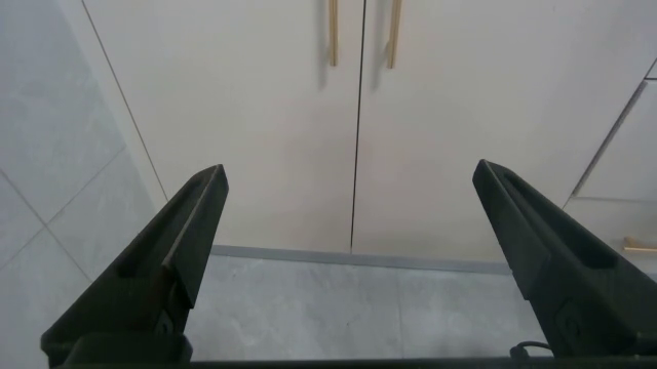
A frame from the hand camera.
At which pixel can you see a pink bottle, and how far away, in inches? I can't see the pink bottle here.
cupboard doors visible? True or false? true
